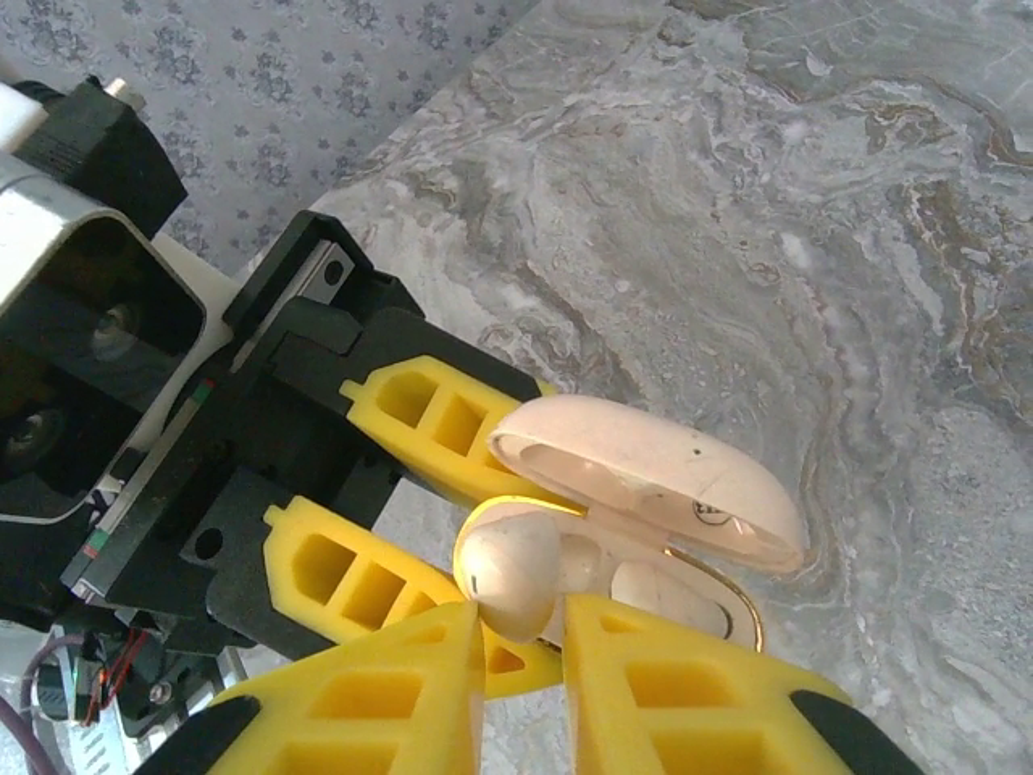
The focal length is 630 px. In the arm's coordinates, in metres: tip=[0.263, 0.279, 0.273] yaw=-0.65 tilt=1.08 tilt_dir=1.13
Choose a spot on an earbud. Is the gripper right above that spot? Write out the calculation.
Earbud: pixel (507, 557)
Spot straight below the gripper: (525, 626)
Error right in the image ≈ 0.000 m
Error up in the image ≈ 0.009 m
Image right, in the arm's axes = (cos(yaw), sin(yaw)) = (cos(-0.65), sin(-0.65)) = (0.796, -0.605)
Image up, in the arm's axes = (-sin(yaw), cos(yaw)) = (0.605, 0.796)
Move = error right × image right + error up × image up = 0.000 × (0.796, -0.605) + 0.009 × (0.605, 0.796) = (0.005, 0.007) m
New position = tip + move = (0.263, 0.279) + (0.005, 0.007) = (0.268, 0.286) m
Length of the move = √(0.005² + 0.007²) = 0.009 m
Lined up (within 0.02 m)? 0.009 < 0.02, so yes
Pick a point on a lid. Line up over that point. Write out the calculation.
Lid: pixel (610, 456)
Spot straight below the gripper: (525, 626)
Error right in the image ≈ 0.015 m
Error up in the image ≈ 0.024 m
Image right, in the arm's axes = (cos(yaw), sin(yaw)) = (cos(-0.65), sin(-0.65)) = (0.796, -0.605)
Image up, in the arm's axes = (-sin(yaw), cos(yaw)) = (0.605, 0.796)
Move = error right × image right + error up × image up = 0.015 × (0.796, -0.605) + 0.024 × (0.605, 0.796) = (0.026, 0.010) m
New position = tip + move = (0.263, 0.279) + (0.026, 0.010) = (0.289, 0.289) m
Length of the move = √(0.026² + 0.010²) = 0.028 m
Already lined up (within 0.02 m)? 0.028 ≥ 0.02, so no
